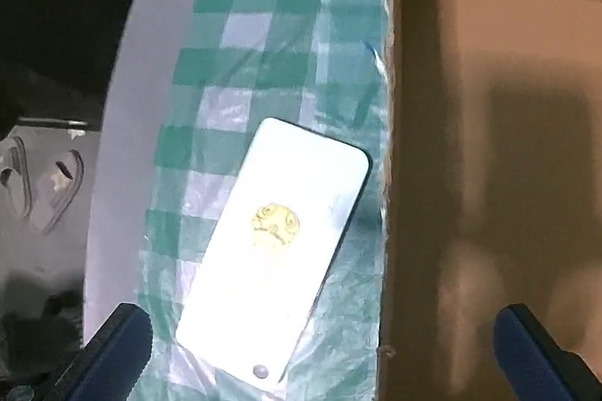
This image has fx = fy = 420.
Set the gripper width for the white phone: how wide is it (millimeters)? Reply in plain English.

The physical width of the white phone comes out to 77 mm.

